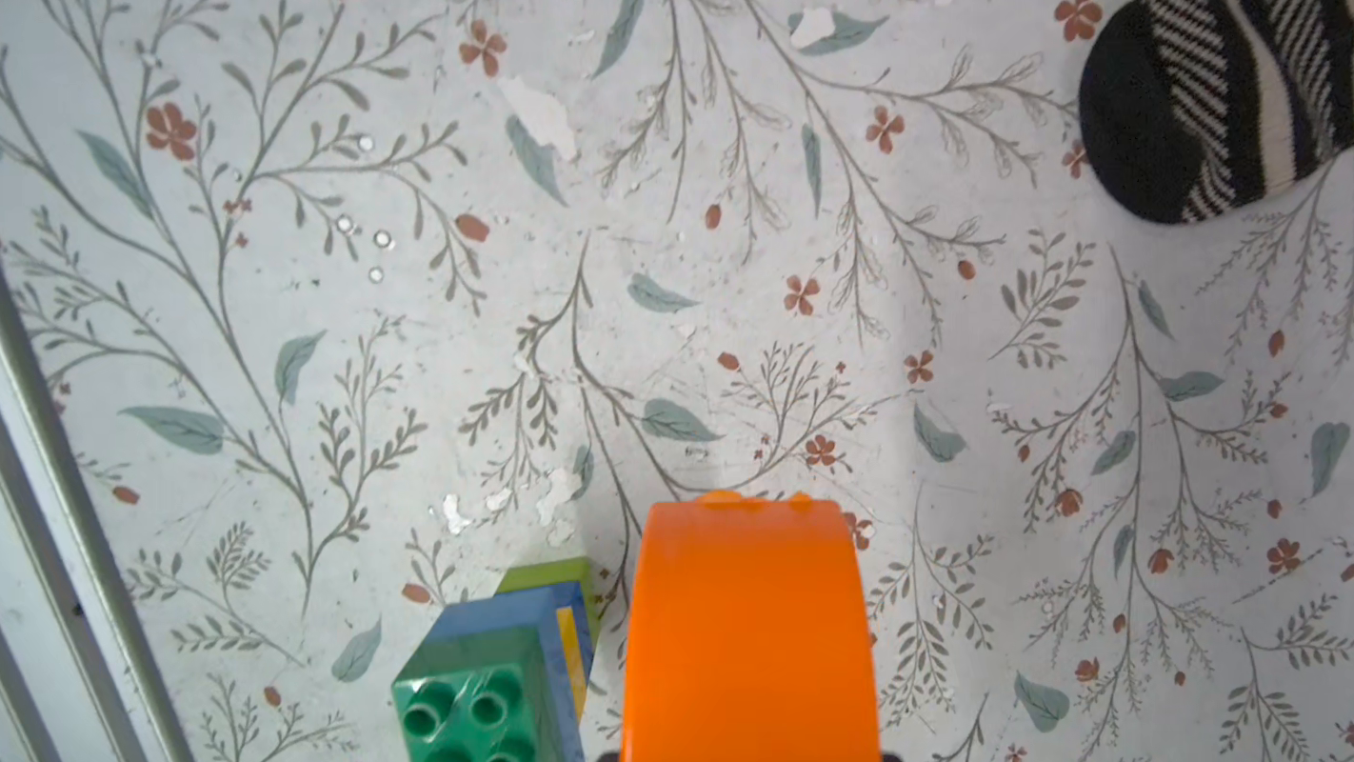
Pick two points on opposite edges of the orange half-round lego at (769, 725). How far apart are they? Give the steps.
Real span: about 3.0 cm
Opposite edges: (624, 729), (877, 723)
Span in pixels = sqrt((877 - 624)^2 + (729 - 723)^2) = 253 px
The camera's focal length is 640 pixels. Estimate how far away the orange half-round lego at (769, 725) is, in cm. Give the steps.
Distance from the camera = focal length * real span / span in pixels = 640 * 3.0 / 253 = 7.6 cm
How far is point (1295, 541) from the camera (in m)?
0.29
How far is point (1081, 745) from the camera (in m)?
0.30
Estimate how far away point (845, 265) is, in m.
0.24
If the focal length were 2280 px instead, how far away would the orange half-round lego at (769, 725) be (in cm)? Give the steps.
Distance from the camera = focal length * real span / span in pixels = 2280 * 3.0 / 253 = 27.0 cm
